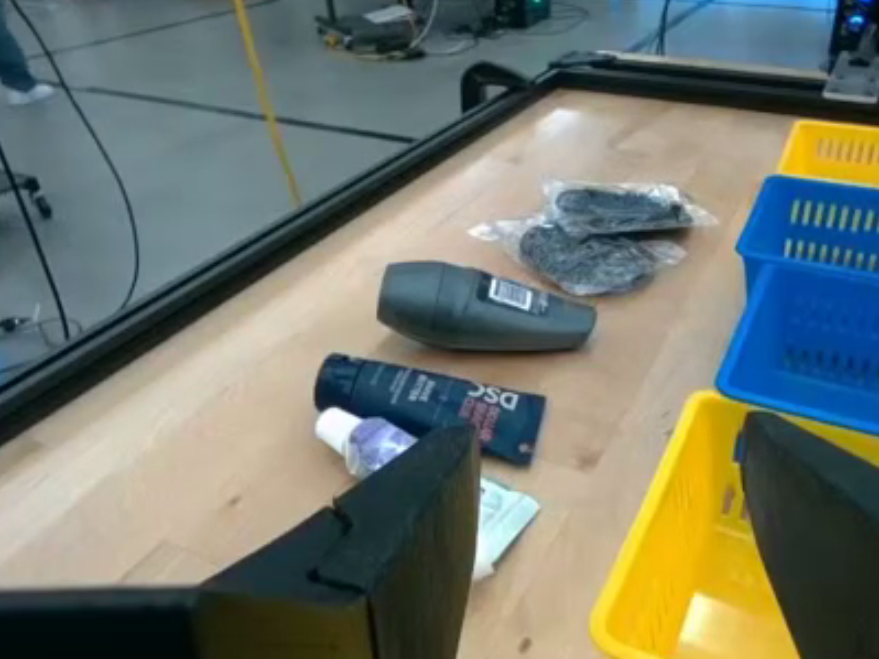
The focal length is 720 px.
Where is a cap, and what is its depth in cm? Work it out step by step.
Position in the image: (338, 375)
Opposite edges: (327, 407), (343, 356)
Apparent size = √((343 − 327)² + (407 − 356)²) = 53 px
True size ≈ 2.4 cm
Distance = focal length × true size ÷ apparent size = 720 × 2.4 ÷ 53 = 32.6 cm
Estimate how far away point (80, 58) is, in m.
4.443
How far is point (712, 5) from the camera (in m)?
5.086
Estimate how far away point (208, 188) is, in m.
2.720
